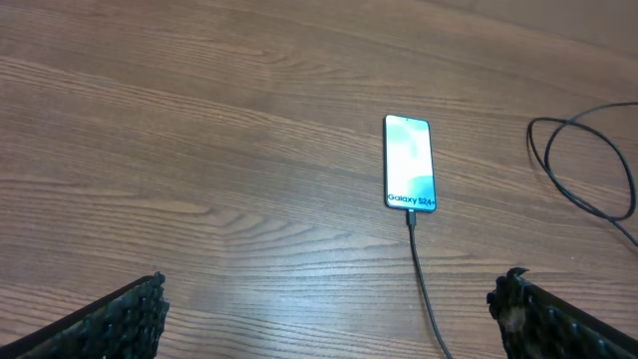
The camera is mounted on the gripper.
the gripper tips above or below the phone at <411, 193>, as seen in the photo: below
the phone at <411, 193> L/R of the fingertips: right
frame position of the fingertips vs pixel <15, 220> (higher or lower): lower
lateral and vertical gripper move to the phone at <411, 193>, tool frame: right: 5.2 inches, down: 5.9 inches
